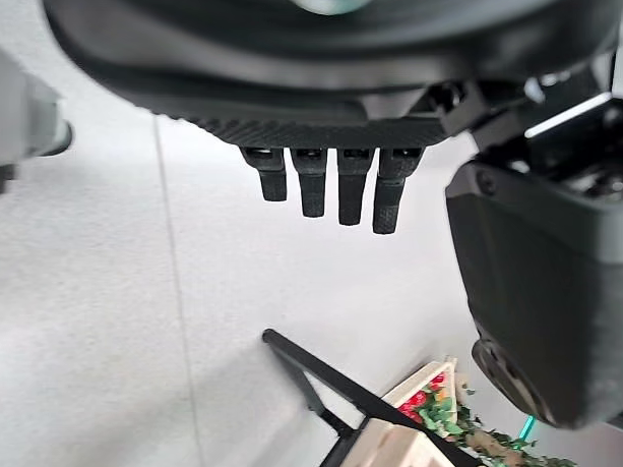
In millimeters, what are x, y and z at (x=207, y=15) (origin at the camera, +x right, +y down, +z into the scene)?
(-15, -33, 49)

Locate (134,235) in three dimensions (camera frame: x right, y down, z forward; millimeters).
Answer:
(-284, 4, 516)

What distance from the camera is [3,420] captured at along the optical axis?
43.2 cm

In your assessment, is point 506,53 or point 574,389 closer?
point 506,53

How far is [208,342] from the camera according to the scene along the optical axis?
61.9 cm

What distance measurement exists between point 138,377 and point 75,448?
4.98 inches

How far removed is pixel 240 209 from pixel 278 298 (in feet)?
0.750

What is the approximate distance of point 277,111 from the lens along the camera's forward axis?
65 millimetres

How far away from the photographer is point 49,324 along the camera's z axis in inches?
18.02

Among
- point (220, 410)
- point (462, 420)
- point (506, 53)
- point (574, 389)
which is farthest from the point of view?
point (462, 420)

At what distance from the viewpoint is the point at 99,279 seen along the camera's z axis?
491 mm

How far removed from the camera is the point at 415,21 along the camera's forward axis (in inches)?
1.79

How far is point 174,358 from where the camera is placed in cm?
57.8

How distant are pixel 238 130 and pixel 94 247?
1.669 ft

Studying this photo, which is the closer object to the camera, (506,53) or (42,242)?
(506,53)

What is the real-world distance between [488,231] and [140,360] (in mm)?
616

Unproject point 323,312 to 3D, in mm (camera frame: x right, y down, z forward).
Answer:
(34, 212, 819)

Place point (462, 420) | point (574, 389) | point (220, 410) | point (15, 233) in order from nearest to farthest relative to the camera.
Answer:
point (574, 389)
point (15, 233)
point (220, 410)
point (462, 420)

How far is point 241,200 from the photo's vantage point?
24.80 inches

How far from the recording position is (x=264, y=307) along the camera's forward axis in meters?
0.697

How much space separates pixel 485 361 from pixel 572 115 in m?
0.078

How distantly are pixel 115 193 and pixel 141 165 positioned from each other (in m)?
0.060

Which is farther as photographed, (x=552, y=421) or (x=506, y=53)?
(x=552, y=421)
